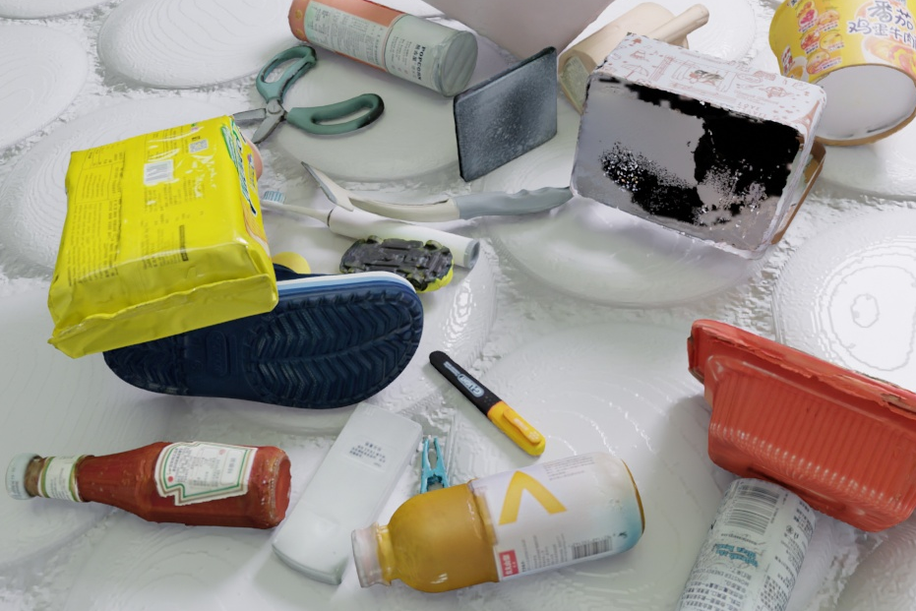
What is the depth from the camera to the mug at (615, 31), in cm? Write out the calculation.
Edge pixels: (563, 93), (702, 4)
Actual size across the line of sight ≈ 16.2 cm
Size in pixels = √((702 − 563)² + (93 − 4)²) = 165 px
Focal length ≈ 900 px
Depth = focal length × actual size ÷ size in pixels = 900 × 16.2 ÷ 165 = 88.4 cm
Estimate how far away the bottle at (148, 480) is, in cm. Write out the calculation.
Edge pixels: (6, 473), (290, 489)
Actual size across the line of sight ≈ 20.7 cm
Size in pixels = √((290 − 6)² + (489 − 473)²) = 284 px
Depth = focal length × actual size ÷ size in pixels = 900 × 20.7 ÷ 284 = 65.6 cm
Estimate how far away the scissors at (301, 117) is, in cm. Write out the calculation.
Edge pixels: (232, 115), (381, 114)
Actual size across the line of sight ≈ 16.0 cm
Size in pixels = √((381 − 232)² + (115 − 114)²) = 149 px
Depth = focal length × actual size ÷ size in pixels = 900 × 16.0 ÷ 149 = 96.6 cm
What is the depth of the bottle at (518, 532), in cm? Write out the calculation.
Edge pixels: (355, 563), (640, 495)
Actual size across the line of sight ≈ 19.4 cm
Size in pixels = √((640 − 355)² + (563 − 495)²) = 293 px
Depth = focal length × actual size ÷ size in pixels = 900 × 19.4 ÷ 293 = 59.6 cm
